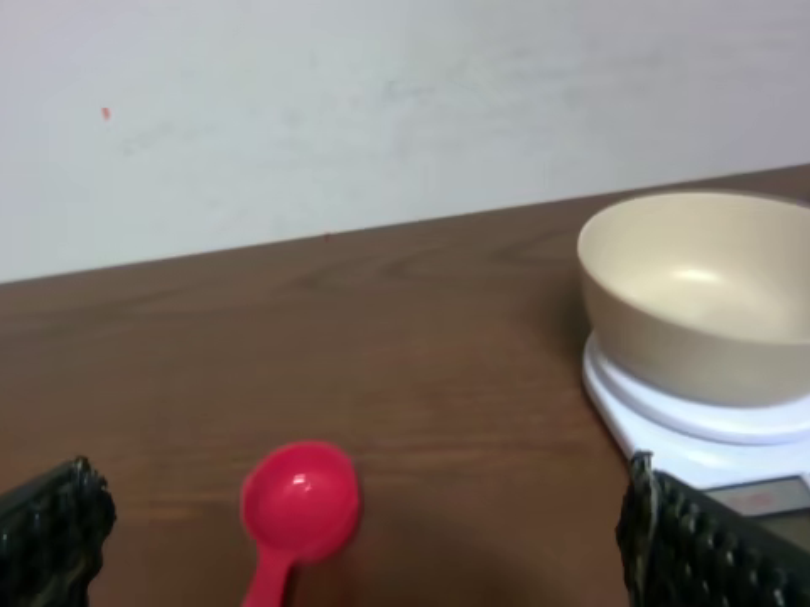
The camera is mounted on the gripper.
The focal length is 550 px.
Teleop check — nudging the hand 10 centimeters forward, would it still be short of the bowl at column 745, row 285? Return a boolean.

True

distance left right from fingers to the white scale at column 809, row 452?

23.5 centimeters to the right.

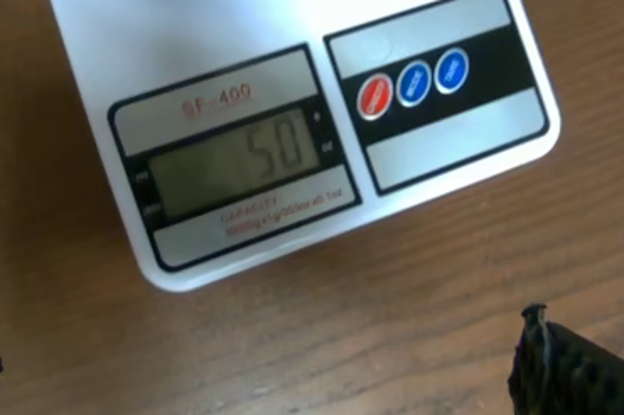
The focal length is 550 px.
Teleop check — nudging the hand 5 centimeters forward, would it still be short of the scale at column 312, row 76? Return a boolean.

True

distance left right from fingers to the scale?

1.8 centimeters to the right.

